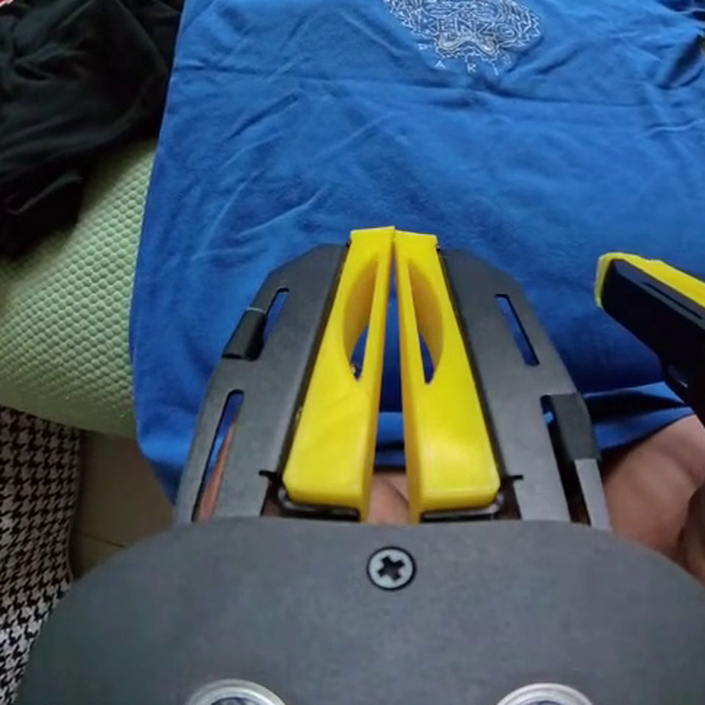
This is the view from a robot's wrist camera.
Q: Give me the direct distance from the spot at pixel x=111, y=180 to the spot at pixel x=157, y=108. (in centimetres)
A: Roughly 7.0 cm.
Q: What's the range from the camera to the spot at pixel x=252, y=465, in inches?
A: Roughly 2.9 in.
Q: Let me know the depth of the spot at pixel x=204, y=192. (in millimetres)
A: Roughly 272 mm.
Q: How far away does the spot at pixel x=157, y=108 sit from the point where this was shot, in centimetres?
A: Roughly 27.2 cm.
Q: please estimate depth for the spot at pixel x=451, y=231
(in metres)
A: Roughly 0.254 m.
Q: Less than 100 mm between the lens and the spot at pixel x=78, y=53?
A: No.
